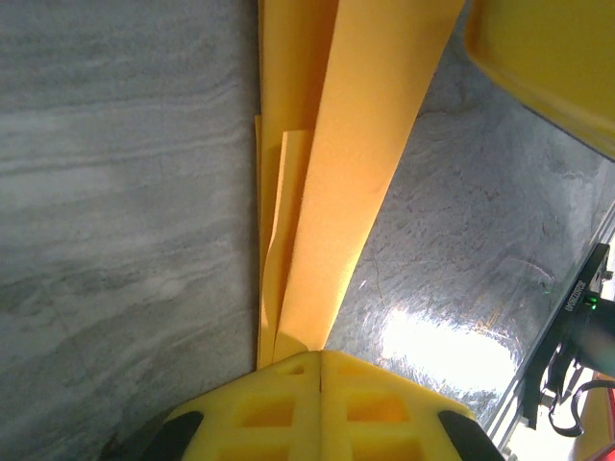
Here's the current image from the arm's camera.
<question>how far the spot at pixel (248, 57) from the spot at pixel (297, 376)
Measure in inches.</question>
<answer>2.4</answer>
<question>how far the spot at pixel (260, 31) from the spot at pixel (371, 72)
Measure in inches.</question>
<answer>0.9</answer>
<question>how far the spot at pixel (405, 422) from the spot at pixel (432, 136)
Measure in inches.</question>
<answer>3.2</answer>
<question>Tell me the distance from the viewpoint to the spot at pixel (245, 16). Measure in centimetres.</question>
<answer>6.3</answer>
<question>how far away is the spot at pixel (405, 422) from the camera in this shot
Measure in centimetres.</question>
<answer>6.2</answer>
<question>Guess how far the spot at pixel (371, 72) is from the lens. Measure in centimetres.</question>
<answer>7.3</answer>
